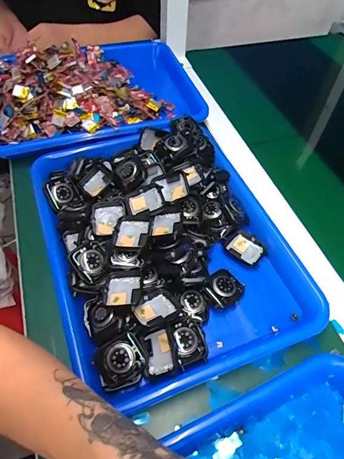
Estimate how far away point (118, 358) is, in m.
0.299
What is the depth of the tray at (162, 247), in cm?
38.9
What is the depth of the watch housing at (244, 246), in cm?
40.2
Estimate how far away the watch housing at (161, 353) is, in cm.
31.2
